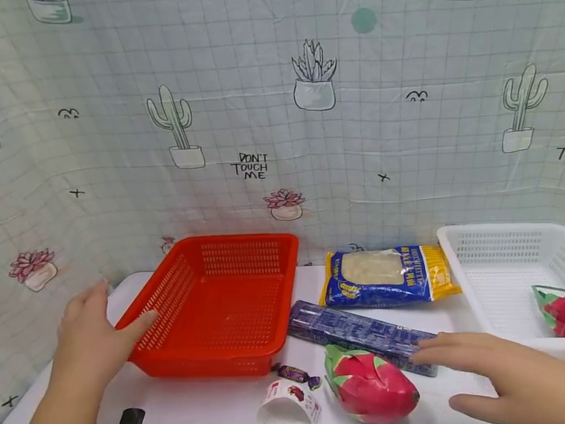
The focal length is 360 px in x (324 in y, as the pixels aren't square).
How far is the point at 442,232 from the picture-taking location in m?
0.72

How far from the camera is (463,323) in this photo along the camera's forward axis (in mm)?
621

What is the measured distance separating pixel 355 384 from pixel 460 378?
0.615 ft

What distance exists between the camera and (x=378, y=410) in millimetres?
434

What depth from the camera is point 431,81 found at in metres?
0.59

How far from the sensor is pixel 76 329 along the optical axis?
18.15 inches

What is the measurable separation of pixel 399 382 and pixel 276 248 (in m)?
0.41

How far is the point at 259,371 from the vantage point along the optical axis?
554 millimetres

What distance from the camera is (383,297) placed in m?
0.67

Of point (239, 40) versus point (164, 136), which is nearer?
point (239, 40)

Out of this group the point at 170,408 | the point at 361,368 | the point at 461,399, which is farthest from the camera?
the point at 170,408

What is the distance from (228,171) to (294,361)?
395 millimetres

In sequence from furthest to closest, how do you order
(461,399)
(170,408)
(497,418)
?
(170,408) → (461,399) → (497,418)

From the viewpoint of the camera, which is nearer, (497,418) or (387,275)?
(497,418)

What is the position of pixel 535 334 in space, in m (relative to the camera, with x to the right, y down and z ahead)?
(0.425, 0.229, 0.574)

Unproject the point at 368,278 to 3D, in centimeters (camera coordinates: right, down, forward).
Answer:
(16.9, 14.6, 69.5)

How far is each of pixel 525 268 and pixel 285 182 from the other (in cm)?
54.1

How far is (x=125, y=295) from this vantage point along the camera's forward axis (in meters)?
0.78

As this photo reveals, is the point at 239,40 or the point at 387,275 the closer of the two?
the point at 239,40

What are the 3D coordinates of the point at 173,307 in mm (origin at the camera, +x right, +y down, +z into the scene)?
(-205, 201, 706)

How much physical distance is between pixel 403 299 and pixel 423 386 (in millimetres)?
177

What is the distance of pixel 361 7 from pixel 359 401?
2.021 feet

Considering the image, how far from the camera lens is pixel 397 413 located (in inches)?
17.11
